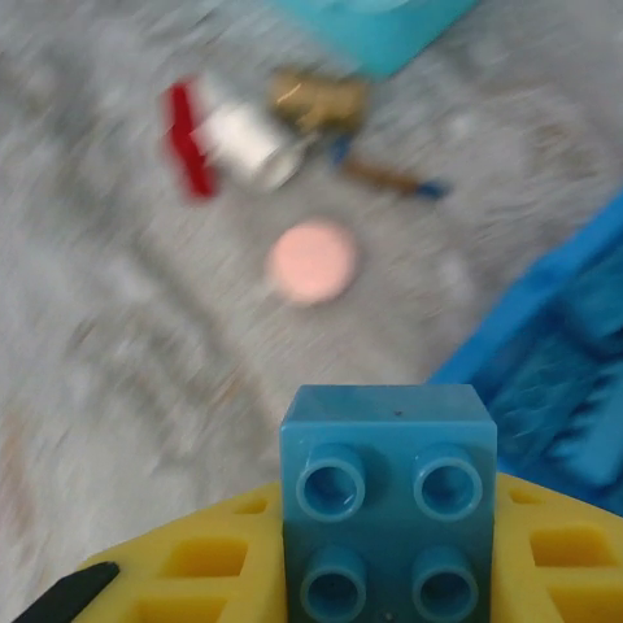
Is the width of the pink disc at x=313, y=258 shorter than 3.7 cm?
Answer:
no
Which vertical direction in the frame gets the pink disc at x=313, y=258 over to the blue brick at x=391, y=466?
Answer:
down
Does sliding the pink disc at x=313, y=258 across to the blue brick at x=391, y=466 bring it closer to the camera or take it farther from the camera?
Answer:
closer
